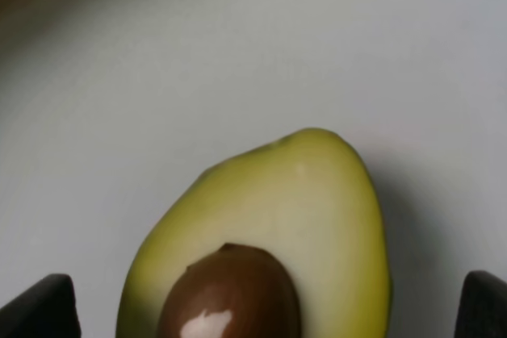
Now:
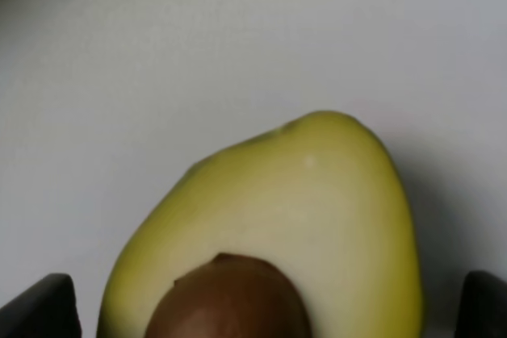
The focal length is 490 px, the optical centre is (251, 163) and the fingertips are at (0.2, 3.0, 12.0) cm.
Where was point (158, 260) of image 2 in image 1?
[173, 249]
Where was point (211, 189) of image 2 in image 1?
[219, 191]
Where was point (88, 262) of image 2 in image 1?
[105, 256]
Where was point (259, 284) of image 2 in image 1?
[258, 267]
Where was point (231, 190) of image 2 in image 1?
[236, 192]
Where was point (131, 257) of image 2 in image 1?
[150, 247]
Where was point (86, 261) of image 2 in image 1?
[103, 255]
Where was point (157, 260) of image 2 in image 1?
[172, 250]
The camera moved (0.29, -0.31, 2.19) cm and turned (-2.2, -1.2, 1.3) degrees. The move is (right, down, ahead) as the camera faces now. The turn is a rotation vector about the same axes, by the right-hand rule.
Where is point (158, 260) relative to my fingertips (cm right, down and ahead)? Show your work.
Match in image 1: (173, 249)
Lens distortion: small
Corrected for the turn = (173, 249) rotated by (2.2, 1.2, -1.3) degrees = (186, 231)
Disparity in y = 231 - 260 = -29 px
Pixels from centre = 231 - 163 = 68 px
Depth = (focal length * move down - pixels from centre * move ahead) / disparity = (490 * (-0.31) - 68 * 2.19) / (-29) = (-151.9 - 148.92) / (-29) = -300.82 / (-29) = 10.4 cm
Right of the camera = (x - centre x) * depth / focal length = (158 - 251) * 10.4 / 490 = -2.0 cm
Down from the camera = (y - centre y) * depth / focal length = (260 - 163) * 10.4 / 490 = 2.1 cm
From the fingertips = (right, down, depth) - fingertips = (-2.0, 2.1, 10.4) - (0.2, 3.0, 12.0) = (-2.2, -0.9, -1.6) cm
Would the fingertips close on that exact spot? maybe
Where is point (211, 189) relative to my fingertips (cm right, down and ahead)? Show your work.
Match in image 1: (219, 191)
Lens distortion: small
Corrected for the turn = (219, 191) rotated by (2.2, 1.2, -1.3) degrees = (230, 173)
Disparity in x = 230 - 211 = 19 px
Pixels from centre = 230 - 251 = -21 px
Depth = (focal length * move right - pixels from centre * move ahead) / disparity = (490 * 0.29 - (-21) * 2.19) / 19 = (142.1 - (-45.99)) / 19 = 188.09 / 19 = 9.9 cm
Right of the camera = (x - centre x) * depth / focal length = (211 - 251) * 9.9 / 490 = -0.8 cm
Down from the camera = (y - centre y) * depth / focal length = (189 - 163) * 9.9 / 490 = 0.5 cm
From the fingertips = (right, down, depth) - fingertips = (-0.8, 0.5, 9.9) - (0.2, 3.0, 12.0) = (-1.0, -2.5, -2.1) cm
Would the fingertips close on that exact spot? no
